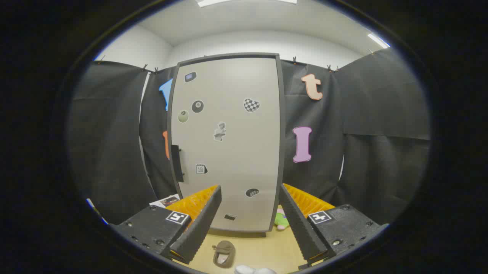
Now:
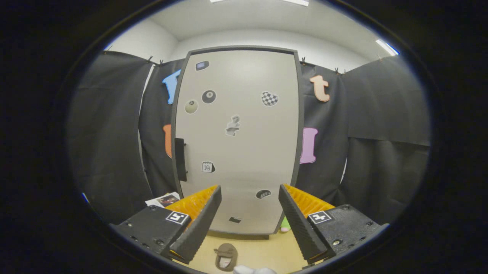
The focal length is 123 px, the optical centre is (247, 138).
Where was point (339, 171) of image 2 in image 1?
[336, 168]
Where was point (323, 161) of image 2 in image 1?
[320, 159]
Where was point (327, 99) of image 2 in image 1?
[320, 98]
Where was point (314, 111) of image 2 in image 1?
[307, 110]
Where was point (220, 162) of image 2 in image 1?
[211, 165]
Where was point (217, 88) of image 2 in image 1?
[204, 98]
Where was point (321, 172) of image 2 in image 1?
[318, 170]
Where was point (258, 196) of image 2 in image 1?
[248, 194]
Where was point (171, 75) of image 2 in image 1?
[167, 82]
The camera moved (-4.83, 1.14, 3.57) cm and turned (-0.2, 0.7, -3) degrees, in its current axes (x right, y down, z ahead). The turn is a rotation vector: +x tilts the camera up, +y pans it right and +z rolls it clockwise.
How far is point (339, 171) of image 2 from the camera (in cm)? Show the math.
In image 1: (336, 168)
Lens distortion: too large to triangulate
Estimated depth ≈ 83.8 cm
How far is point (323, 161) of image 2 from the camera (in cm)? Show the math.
In image 1: (320, 159)
Lens distortion: too large to triangulate
Estimated depth ≈ 85.6 cm
